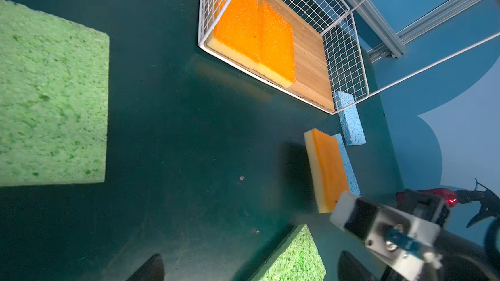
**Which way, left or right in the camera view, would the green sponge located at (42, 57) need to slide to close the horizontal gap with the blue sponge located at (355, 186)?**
right

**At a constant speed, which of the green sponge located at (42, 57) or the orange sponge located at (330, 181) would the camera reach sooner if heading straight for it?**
the green sponge

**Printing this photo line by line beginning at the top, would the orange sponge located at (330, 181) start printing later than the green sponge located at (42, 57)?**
yes

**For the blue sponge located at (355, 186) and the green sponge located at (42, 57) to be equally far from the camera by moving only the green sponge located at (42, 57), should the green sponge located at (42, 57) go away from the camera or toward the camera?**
away from the camera

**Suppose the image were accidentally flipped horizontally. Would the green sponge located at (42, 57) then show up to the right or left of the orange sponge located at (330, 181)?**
right

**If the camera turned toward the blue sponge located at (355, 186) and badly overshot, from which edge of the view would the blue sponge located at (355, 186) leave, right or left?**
left

